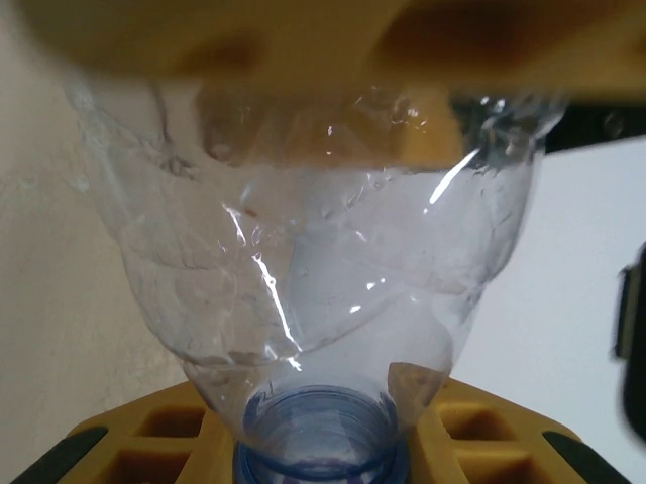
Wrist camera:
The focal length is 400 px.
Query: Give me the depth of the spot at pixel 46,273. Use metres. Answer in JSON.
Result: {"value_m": 0.311}
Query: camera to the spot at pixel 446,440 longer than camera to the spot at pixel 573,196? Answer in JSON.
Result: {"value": false}
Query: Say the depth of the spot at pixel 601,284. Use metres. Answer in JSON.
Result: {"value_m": 0.606}
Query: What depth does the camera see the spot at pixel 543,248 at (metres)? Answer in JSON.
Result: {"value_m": 0.643}
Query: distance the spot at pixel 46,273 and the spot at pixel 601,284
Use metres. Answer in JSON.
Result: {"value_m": 0.713}
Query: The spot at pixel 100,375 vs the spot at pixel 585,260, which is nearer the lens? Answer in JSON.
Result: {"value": "spot at pixel 100,375"}
